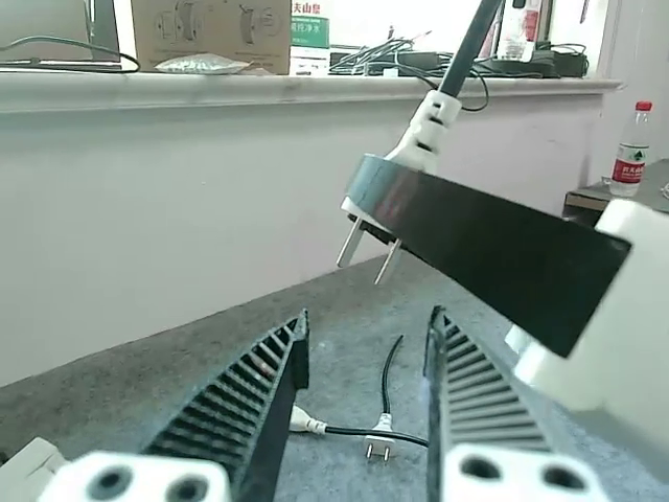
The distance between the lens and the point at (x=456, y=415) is 9.2 centimeters.
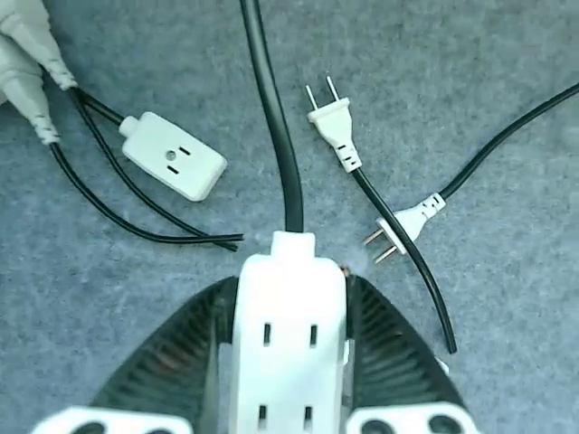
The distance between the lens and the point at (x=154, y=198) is 23.9 centimeters.
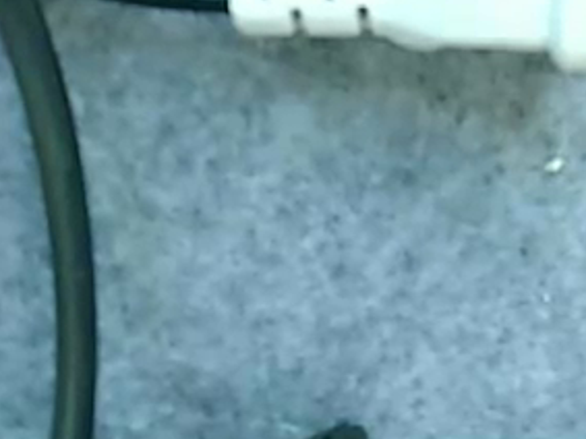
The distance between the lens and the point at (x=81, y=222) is 11.8 centimeters.
